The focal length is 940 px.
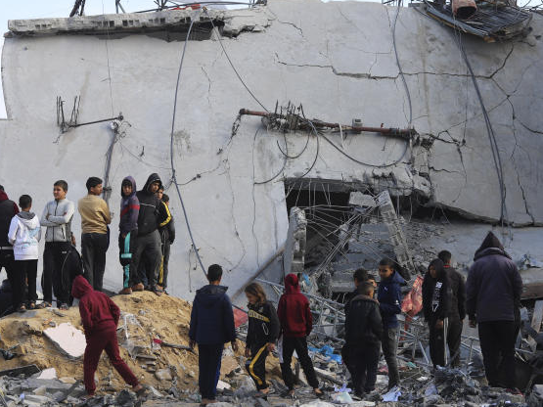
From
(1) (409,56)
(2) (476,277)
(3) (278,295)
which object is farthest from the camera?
(1) (409,56)

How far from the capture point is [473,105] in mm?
17954

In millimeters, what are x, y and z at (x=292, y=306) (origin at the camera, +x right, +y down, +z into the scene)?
(218, 1082, 9941)

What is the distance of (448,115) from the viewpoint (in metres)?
17.7

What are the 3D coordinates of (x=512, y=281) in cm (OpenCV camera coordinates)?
(236, 77, 916)

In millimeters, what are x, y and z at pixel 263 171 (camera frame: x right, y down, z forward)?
(-134, -556, 16489)

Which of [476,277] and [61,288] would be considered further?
[61,288]

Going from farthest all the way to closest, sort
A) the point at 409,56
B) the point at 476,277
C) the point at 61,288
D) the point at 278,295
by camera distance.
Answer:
the point at 409,56, the point at 278,295, the point at 61,288, the point at 476,277

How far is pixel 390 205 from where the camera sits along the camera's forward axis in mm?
14464

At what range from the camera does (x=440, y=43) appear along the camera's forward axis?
18.4 meters

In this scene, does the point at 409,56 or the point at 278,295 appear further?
the point at 409,56

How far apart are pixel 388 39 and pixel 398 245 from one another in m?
5.24

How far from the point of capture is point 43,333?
10768 millimetres

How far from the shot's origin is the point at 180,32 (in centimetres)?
1734

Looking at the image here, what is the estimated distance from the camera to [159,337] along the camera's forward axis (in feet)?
37.3

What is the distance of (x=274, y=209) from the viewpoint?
16.2 meters

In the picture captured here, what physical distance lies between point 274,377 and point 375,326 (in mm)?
2045

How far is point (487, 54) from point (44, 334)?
36.7 feet

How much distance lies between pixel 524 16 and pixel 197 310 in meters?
11.8

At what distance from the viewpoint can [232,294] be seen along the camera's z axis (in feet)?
50.8

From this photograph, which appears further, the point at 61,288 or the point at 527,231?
the point at 527,231

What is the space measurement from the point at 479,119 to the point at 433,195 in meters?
2.08

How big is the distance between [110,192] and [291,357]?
269 inches
